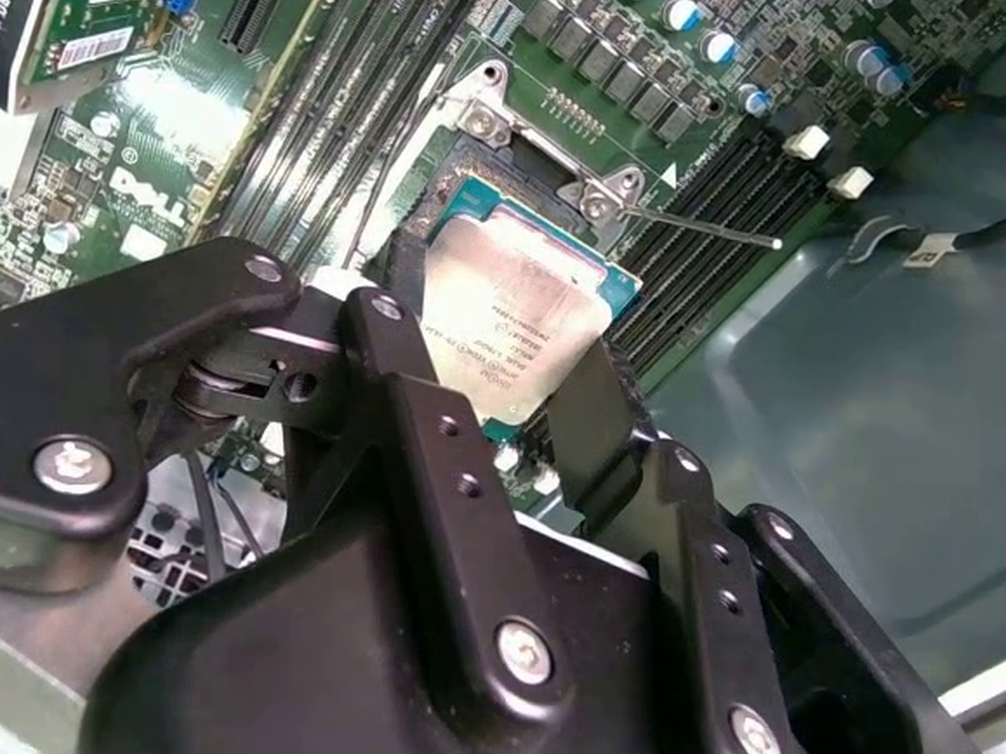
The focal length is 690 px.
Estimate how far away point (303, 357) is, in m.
0.106
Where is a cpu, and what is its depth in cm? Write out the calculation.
Location: (523, 313)
Endpoints: (422, 243), (577, 361)
Span in the image = √((577 - 422)² + (361 - 243)²) = 195 px
Actual span ≈ 4.5 cm
Distance from the camera = focal length · actual span / span in the image = 690 · 4.5 / 195 = 15.9 cm
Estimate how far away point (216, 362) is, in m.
0.102
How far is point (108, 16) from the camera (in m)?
0.161
